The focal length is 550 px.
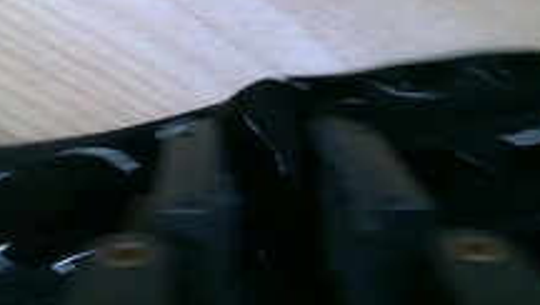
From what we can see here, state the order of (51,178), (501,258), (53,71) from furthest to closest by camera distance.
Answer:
(53,71) → (51,178) → (501,258)

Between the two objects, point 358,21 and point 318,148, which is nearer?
point 318,148

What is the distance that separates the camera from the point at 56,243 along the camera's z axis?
0.091m

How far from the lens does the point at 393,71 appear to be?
0.368 ft

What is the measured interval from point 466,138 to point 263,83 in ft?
0.132

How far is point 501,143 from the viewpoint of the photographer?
10.4 centimetres

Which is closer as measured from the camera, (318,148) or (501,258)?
(501,258)

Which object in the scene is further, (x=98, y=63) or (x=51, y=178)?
(x=98, y=63)

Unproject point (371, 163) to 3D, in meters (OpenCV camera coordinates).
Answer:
(0.015, 0.002, 0.084)

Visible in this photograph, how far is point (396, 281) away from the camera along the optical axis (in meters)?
0.077

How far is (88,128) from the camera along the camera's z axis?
0.114 m

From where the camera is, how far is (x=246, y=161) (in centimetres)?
9.8

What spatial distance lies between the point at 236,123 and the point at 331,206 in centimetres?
2.3

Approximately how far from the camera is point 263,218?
9.7cm

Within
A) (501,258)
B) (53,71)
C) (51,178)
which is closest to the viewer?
(501,258)

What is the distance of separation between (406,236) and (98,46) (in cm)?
7.9

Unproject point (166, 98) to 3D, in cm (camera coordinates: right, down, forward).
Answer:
(-2.3, -1.2, 11.8)

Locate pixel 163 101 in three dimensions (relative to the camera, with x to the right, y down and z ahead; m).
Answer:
(-0.023, -0.011, 0.118)

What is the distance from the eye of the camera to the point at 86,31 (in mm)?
118

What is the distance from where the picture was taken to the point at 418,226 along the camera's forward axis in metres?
0.075

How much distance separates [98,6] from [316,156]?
0.062 metres

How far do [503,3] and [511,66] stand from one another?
0.028 metres

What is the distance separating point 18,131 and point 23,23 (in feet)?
0.080
